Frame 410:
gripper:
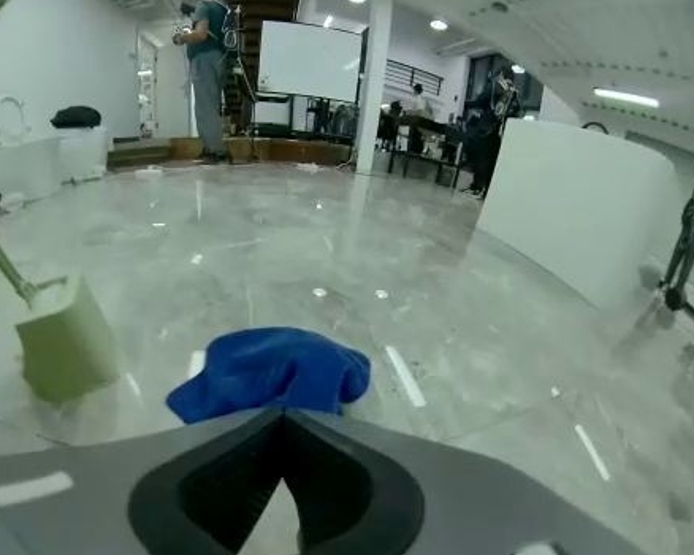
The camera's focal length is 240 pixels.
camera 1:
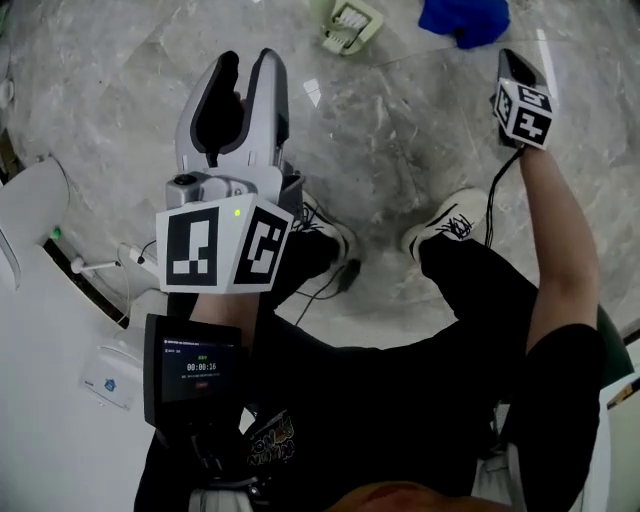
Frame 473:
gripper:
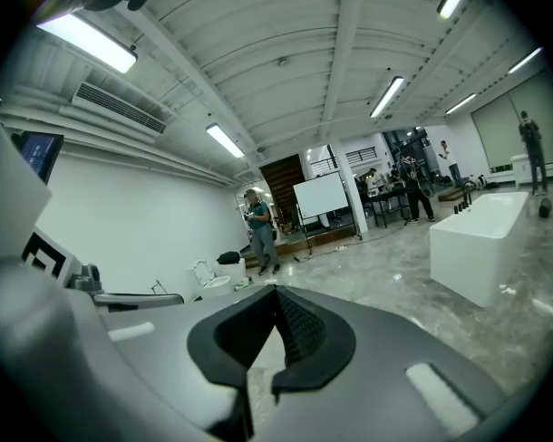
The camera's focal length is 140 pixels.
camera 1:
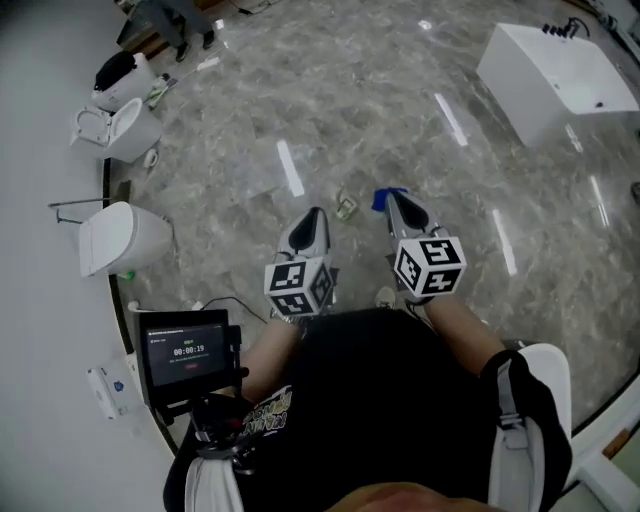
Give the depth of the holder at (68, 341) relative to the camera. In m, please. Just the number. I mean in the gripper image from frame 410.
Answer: 0.12
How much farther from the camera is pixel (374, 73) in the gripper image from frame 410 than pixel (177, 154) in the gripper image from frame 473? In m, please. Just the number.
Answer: 0.49
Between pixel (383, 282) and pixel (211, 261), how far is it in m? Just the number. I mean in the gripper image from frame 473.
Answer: 3.05
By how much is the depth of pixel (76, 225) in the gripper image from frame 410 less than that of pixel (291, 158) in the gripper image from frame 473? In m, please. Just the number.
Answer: 3.50
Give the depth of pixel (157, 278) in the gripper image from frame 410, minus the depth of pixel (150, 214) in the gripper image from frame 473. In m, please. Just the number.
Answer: -1.30
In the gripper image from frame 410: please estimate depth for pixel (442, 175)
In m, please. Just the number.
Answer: 3.64
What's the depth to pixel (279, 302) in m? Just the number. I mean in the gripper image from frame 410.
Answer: 0.36
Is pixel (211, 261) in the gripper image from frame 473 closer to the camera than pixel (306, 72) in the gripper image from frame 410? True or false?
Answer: False
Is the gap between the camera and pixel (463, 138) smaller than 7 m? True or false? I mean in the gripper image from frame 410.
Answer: True
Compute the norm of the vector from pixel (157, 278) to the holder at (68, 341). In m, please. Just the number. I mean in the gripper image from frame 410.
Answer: 0.25
